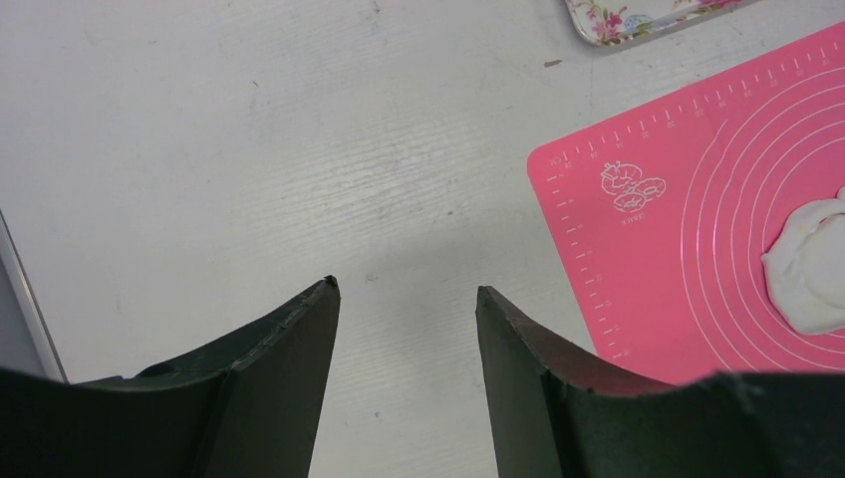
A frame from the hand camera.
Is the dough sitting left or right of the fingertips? Right.
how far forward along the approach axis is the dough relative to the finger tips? 10.3cm.
